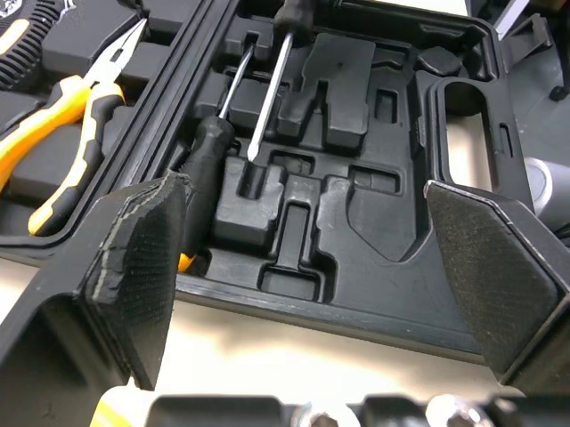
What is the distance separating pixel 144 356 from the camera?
0.067 metres

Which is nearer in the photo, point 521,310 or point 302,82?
point 521,310

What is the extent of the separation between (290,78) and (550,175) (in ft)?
0.954

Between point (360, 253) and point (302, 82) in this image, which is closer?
point (360, 253)

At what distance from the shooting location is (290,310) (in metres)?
0.139

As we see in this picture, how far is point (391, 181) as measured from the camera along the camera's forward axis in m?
0.201

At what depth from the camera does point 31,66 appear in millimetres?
214

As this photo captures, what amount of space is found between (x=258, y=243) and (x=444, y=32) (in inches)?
8.29

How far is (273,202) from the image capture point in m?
0.175

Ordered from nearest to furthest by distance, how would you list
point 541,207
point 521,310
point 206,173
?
point 521,310, point 206,173, point 541,207

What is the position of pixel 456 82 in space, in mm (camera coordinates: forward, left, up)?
(219, -109, 82)

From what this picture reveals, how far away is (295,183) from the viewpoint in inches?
7.36

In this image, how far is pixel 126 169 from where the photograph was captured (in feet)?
0.564

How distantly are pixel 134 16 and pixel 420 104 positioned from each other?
194 mm

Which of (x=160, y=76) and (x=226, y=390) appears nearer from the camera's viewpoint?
(x=226, y=390)

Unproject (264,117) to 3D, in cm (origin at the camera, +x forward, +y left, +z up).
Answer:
(19.7, 1.1, 5.3)

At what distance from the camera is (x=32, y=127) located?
0.180 meters

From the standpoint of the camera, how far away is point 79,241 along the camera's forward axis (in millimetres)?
61

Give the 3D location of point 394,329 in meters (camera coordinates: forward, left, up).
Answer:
(0.138, -0.044, -0.047)

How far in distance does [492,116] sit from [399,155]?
64 mm

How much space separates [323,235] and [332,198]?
0.071 ft

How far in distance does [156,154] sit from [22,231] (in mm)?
70

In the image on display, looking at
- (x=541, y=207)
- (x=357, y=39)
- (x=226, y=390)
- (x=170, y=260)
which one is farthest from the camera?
(x=541, y=207)
